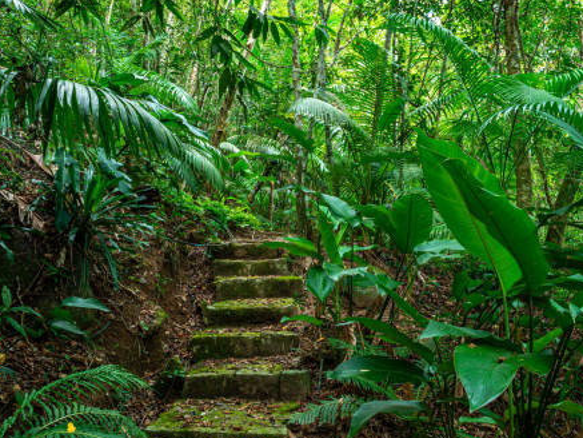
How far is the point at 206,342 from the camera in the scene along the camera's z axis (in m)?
3.21

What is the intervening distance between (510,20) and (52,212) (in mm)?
5286

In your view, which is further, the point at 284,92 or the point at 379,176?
the point at 284,92

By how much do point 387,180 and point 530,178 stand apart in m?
1.91

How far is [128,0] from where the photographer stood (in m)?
7.90

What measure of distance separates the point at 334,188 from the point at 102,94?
93.8 inches

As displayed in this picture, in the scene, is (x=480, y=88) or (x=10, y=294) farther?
(x=480, y=88)

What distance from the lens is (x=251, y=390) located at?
2.72 metres

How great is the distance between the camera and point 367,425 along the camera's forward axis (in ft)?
7.31

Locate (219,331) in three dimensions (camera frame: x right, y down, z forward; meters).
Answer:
(-0.59, 0.91, 3.38)

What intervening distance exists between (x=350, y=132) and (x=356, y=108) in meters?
0.46

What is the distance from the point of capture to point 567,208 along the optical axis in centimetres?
167

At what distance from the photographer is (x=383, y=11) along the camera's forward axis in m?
5.89

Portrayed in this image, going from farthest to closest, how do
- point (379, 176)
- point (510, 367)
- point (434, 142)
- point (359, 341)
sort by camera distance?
point (379, 176) → point (359, 341) → point (434, 142) → point (510, 367)

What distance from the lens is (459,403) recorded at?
7.71 feet

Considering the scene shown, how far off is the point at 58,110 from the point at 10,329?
131cm

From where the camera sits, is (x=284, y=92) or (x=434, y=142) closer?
(x=434, y=142)

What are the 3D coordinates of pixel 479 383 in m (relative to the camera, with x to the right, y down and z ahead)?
(0.42, 0.37, 1.01)

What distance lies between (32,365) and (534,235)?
7.72ft

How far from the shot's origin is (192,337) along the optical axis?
128 inches

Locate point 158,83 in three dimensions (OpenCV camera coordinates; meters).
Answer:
(-1.66, -1.68, 5.12)

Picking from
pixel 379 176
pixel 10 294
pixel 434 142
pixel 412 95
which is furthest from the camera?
pixel 412 95

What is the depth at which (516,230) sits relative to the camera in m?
1.27
